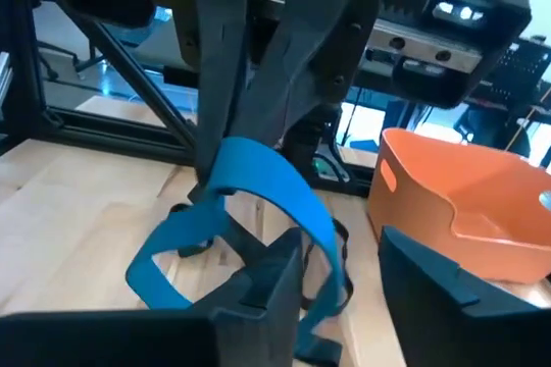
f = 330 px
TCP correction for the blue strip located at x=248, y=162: Left 3 centimetres, up 3 centimetres.
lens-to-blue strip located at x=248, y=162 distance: 9 centimetres.
